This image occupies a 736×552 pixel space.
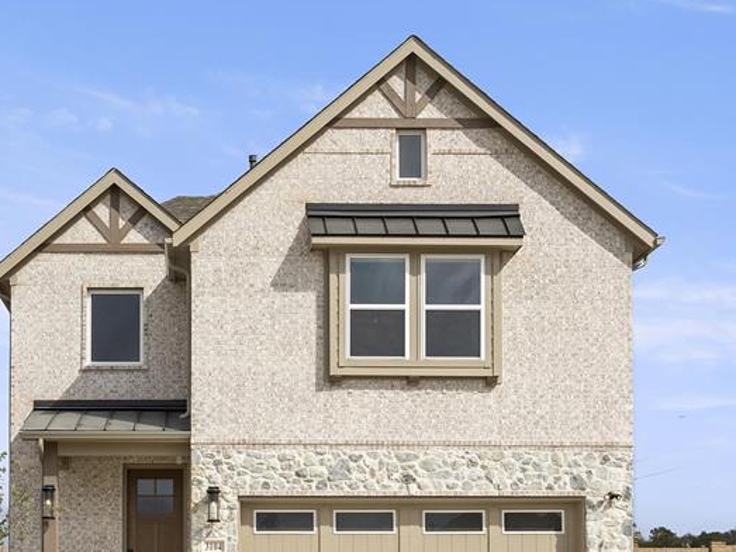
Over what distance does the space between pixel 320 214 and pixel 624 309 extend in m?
5.14

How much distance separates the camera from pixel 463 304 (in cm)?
2363

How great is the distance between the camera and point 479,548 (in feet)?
77.4

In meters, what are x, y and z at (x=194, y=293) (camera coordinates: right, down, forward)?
(-2.78, 0.28, 23.51)

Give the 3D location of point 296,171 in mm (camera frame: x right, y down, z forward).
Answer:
(-1174, -1708, 24055)

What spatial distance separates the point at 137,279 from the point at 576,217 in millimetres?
7666

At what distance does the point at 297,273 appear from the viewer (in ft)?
77.6

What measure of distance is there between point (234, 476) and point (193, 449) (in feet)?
2.56

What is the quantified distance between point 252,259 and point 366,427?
10.7 feet

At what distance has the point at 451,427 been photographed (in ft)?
76.9

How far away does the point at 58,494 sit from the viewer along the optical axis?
79.8 ft

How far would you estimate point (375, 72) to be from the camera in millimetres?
24179

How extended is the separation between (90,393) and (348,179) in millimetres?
5889

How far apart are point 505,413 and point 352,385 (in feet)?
8.19

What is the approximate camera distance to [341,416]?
918 inches

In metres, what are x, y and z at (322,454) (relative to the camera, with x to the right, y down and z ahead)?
(-0.71, 2.83, 23.22)

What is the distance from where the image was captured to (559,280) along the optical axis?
23976 mm

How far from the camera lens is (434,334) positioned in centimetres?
2353
